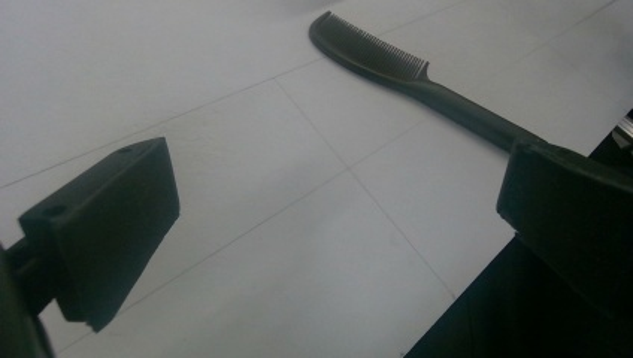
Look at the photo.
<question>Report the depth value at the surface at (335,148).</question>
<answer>9.2 in</answer>
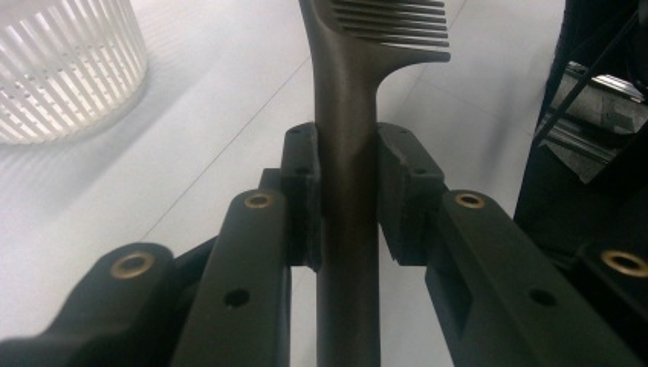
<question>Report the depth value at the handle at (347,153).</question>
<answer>3.7 in</answer>
